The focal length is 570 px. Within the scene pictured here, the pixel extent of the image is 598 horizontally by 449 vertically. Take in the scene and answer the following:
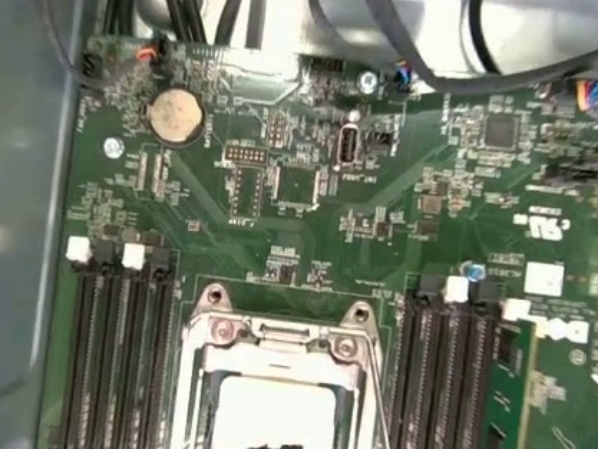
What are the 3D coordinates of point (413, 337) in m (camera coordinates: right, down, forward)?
(0.042, 0.042, 0.216)

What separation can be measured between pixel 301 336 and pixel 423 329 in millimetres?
46

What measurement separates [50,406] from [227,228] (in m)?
0.10

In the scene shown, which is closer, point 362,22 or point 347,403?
point 347,403

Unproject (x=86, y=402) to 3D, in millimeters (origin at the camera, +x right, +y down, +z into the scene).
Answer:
(-82, 69, 211)

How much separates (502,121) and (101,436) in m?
0.20

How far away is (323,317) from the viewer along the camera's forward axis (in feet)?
0.71

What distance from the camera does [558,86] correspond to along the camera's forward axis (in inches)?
8.89

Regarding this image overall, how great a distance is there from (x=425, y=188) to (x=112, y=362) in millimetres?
136

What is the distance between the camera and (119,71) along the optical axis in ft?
0.67

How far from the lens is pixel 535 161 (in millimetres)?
224

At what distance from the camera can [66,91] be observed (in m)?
0.21

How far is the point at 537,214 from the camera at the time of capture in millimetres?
224

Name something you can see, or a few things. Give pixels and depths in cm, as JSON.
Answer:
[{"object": "motherboard", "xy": [357, 217], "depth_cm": 22.0}, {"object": "dark socket", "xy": [277, 389], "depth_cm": 20.8}, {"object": "cpu", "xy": [271, 422], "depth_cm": 20.7}]

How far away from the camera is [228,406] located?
0.21 meters

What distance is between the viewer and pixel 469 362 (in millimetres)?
216

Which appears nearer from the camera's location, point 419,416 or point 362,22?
point 419,416
